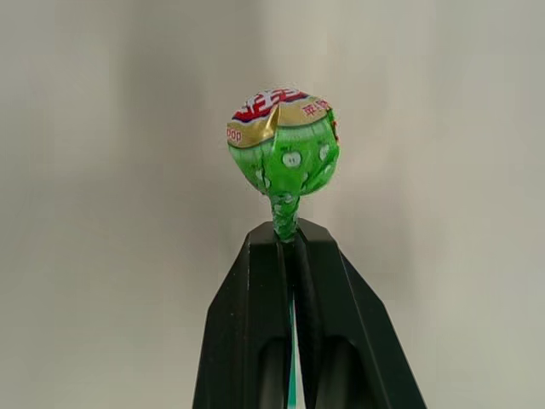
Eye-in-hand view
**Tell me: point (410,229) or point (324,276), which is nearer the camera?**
Point (324,276).

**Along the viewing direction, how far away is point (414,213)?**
0.121 meters.

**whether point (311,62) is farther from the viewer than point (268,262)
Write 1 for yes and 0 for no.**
1

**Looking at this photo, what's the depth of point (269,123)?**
0.070 meters.

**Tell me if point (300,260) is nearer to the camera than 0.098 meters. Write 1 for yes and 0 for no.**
1

